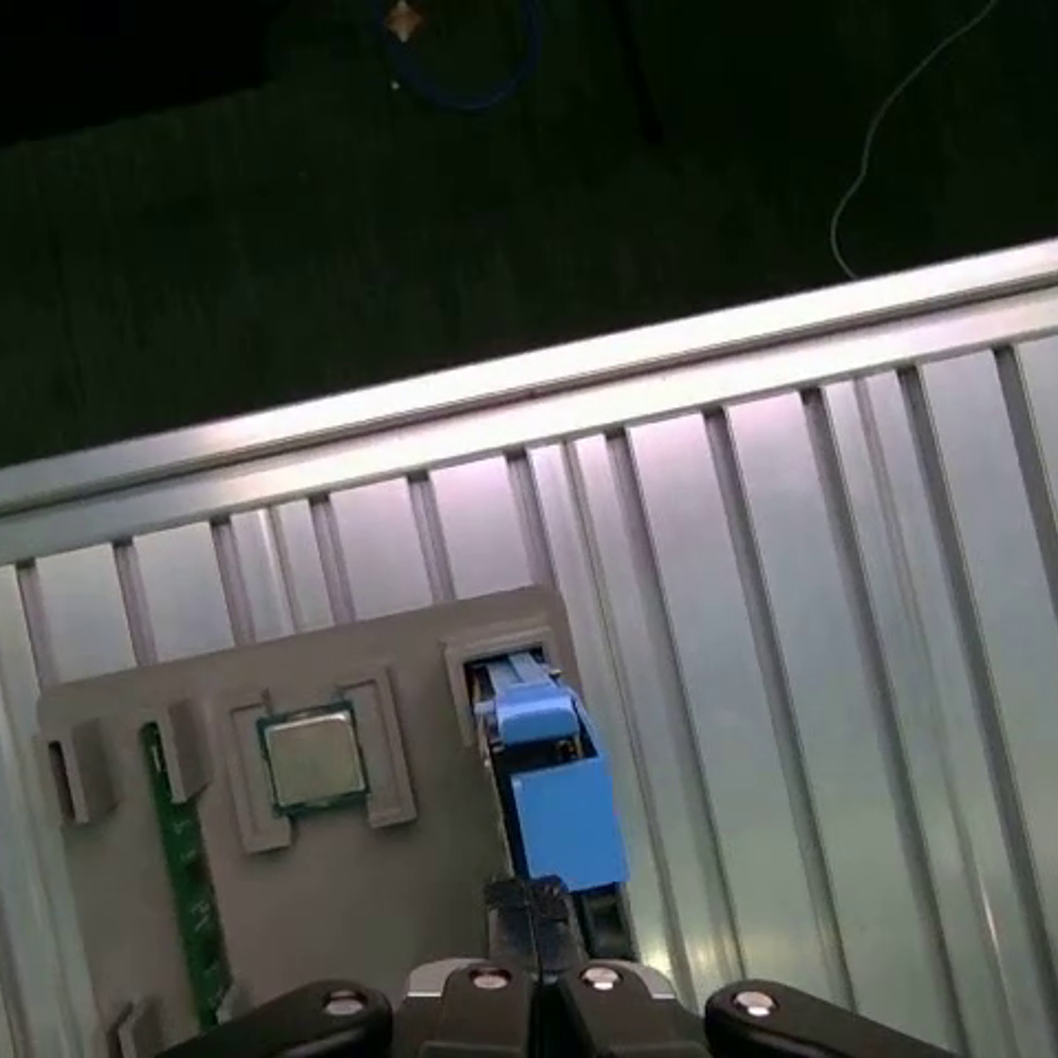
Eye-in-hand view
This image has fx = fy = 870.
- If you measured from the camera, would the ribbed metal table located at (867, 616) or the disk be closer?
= disk
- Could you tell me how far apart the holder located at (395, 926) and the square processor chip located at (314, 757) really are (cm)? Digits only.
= 7.4
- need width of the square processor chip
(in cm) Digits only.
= 3.5
